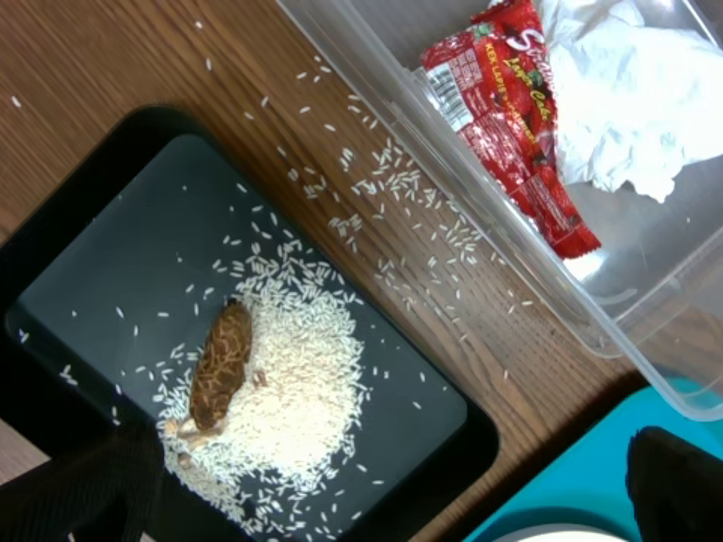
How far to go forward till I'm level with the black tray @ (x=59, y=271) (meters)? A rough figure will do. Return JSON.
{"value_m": 0.18}

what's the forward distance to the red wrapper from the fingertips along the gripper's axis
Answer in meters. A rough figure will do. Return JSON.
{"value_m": 0.19}

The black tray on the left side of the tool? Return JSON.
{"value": true}

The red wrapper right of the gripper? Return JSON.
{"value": true}

